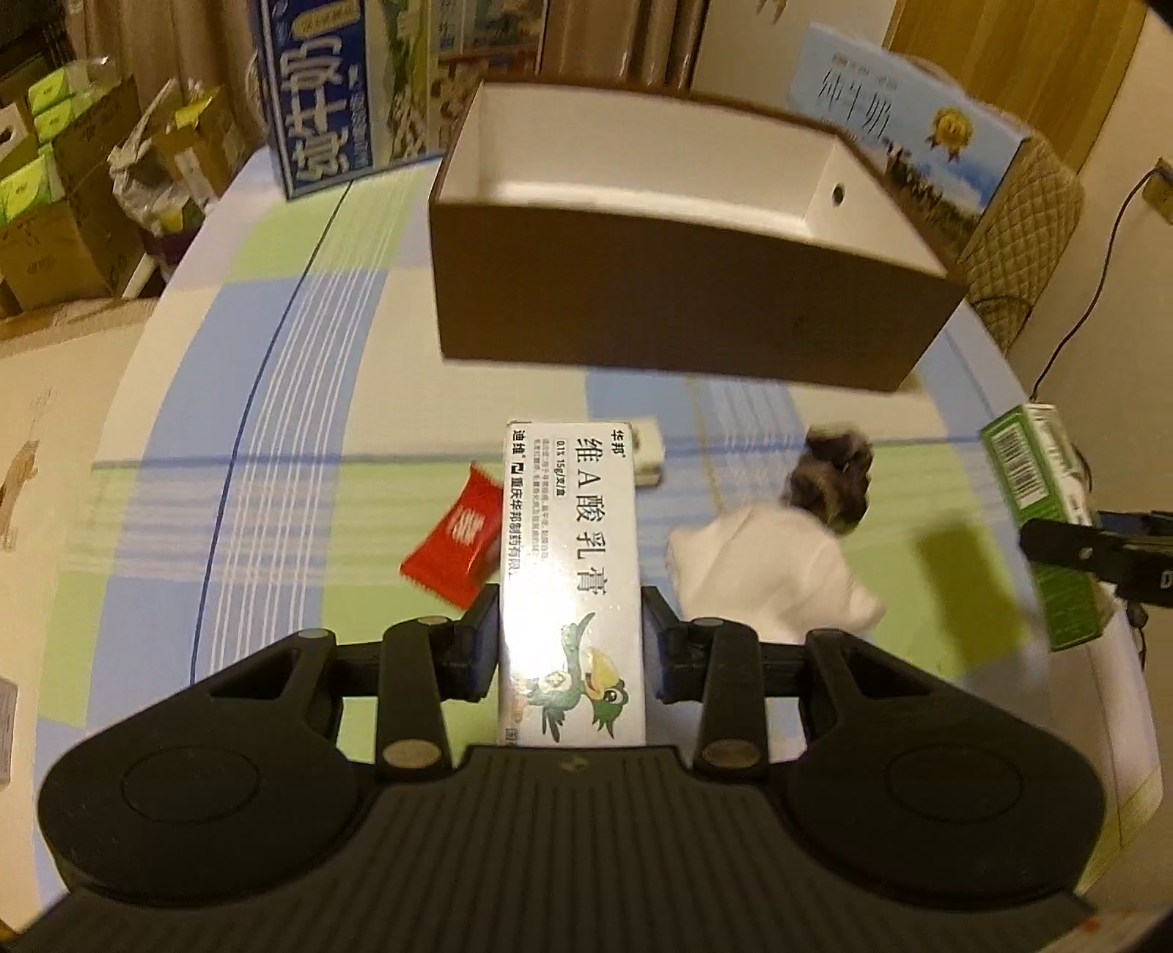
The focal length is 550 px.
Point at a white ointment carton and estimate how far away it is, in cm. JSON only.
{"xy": [570, 557], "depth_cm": 14.4}
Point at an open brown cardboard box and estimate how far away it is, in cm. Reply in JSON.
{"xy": [682, 307], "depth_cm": 30.6}
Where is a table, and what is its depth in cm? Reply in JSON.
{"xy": [220, 514], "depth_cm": 26.4}
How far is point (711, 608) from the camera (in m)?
0.241
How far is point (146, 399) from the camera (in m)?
0.296
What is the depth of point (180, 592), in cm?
23.5
